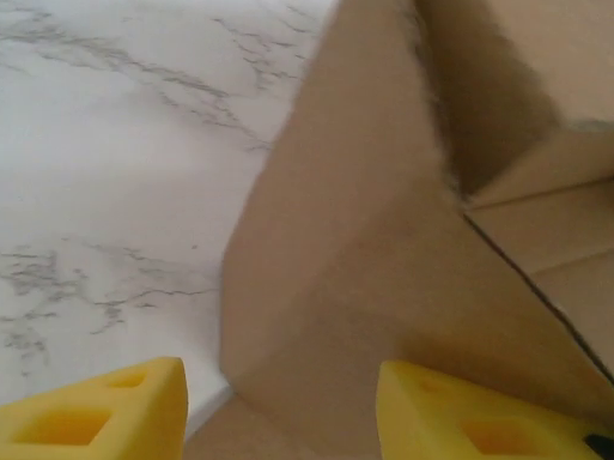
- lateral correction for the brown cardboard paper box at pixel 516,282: right
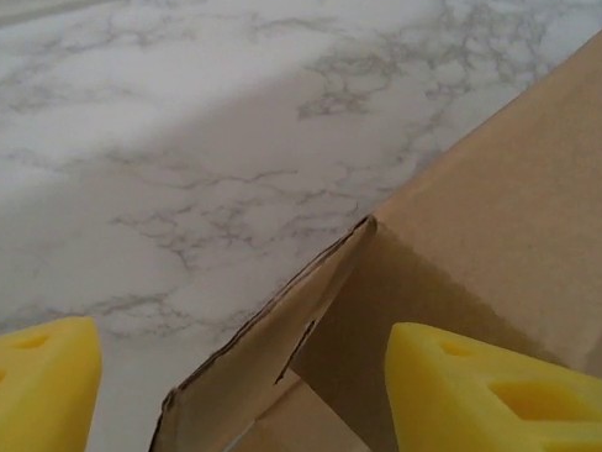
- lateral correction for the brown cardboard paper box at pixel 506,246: right
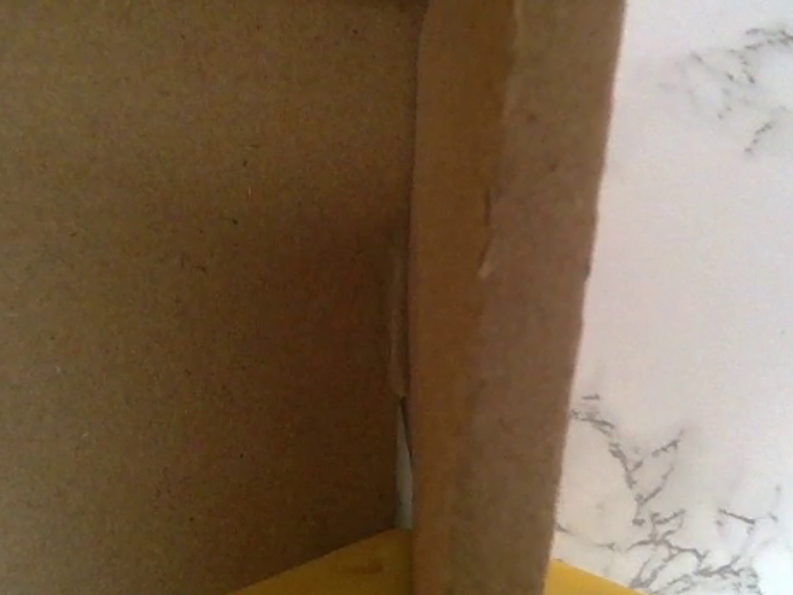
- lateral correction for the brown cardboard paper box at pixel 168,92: left
